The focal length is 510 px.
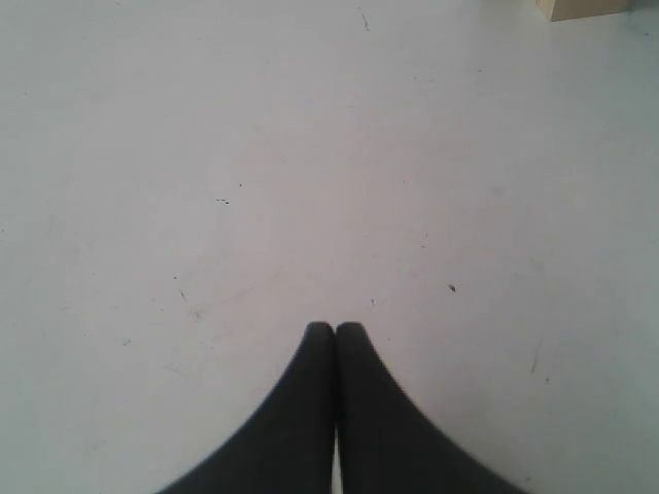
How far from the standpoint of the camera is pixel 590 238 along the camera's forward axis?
26.7 cm

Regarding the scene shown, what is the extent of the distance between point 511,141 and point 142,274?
9.37 inches

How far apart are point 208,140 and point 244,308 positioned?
15.0cm

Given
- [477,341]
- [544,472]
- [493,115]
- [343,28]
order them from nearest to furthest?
1. [544,472]
2. [477,341]
3. [493,115]
4. [343,28]

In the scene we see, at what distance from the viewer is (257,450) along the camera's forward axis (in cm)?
6.9

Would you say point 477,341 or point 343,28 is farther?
point 343,28

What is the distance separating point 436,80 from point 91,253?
266mm

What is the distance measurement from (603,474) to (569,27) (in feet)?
1.153

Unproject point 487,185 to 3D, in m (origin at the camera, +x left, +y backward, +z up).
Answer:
(-0.095, -0.301, 0.023)

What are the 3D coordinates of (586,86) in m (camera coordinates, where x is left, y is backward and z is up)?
(-0.182, -0.360, 0.096)

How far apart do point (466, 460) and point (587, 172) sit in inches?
10.94

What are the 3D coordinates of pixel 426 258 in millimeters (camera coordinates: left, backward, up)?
(-52, -267, -18)

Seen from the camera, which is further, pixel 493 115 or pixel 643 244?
pixel 493 115

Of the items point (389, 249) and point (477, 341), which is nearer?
point (477, 341)

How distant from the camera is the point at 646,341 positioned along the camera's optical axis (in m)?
0.224

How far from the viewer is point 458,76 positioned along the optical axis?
383mm

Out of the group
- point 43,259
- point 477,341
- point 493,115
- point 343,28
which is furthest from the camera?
point 343,28

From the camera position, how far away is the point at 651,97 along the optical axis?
0.345 meters

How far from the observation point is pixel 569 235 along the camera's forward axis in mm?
270

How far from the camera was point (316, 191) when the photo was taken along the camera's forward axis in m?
0.311

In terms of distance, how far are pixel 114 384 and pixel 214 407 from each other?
0.050m

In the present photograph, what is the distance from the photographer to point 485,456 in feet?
0.648

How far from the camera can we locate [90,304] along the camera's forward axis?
0.875 feet
